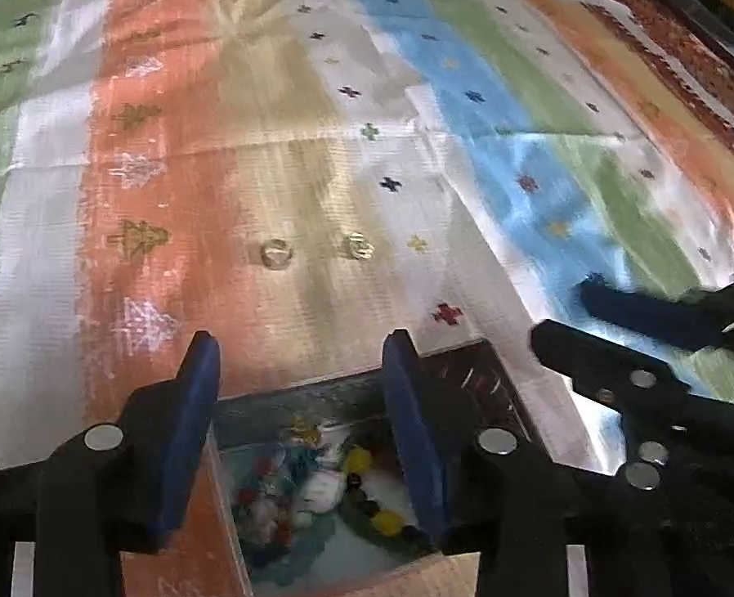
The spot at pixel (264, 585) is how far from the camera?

8.3 inches

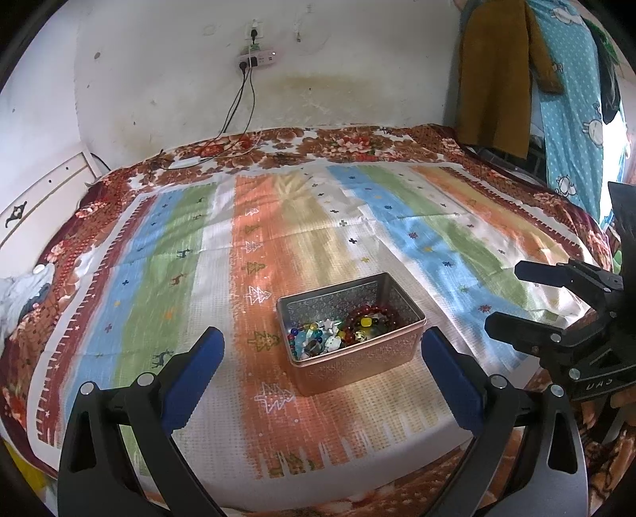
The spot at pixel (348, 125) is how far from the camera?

43.8 inches

